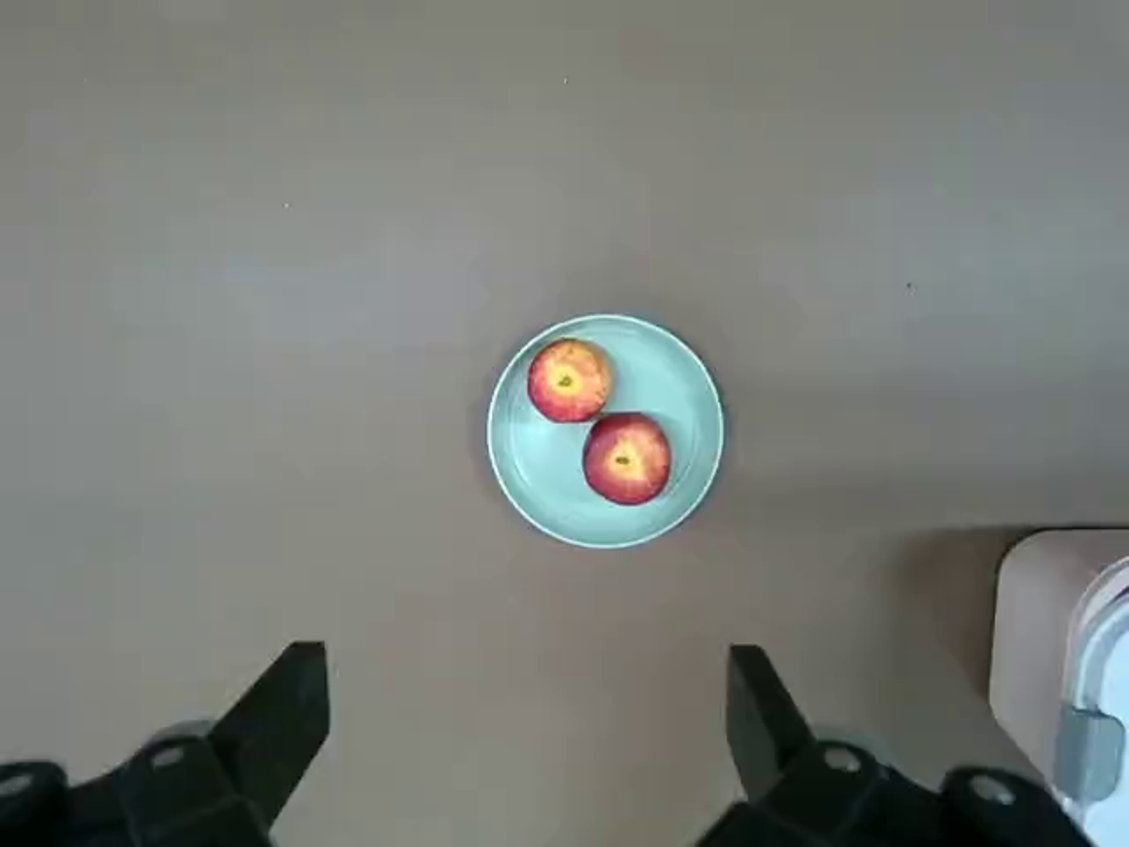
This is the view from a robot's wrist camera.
[request] Which is bigger in real life, the apple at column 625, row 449 or the plate at column 664, row 380?
[reply] the plate
[request] For the plate at column 664, row 380 to reach the location of the apple at column 625, row 449, what distances along the camera's left/right, up/down and forward/back are needed?
[reply] left by 38 mm / down by 58 mm / back by 52 mm
